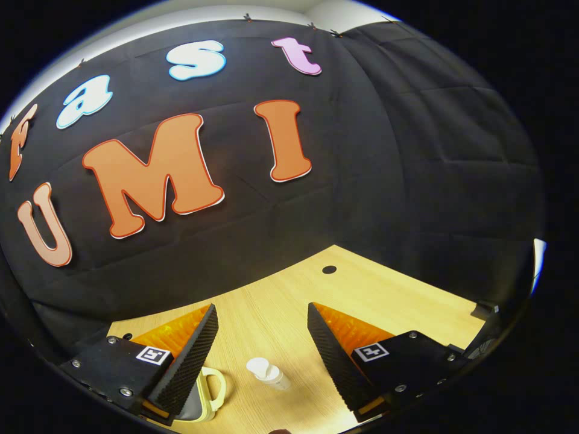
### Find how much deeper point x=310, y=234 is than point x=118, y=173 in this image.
419 mm.

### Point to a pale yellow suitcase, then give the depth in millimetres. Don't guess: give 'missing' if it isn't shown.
missing

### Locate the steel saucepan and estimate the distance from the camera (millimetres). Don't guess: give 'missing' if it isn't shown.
missing

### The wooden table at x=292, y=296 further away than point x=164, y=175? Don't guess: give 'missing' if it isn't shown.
Yes.

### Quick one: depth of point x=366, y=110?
654 mm.

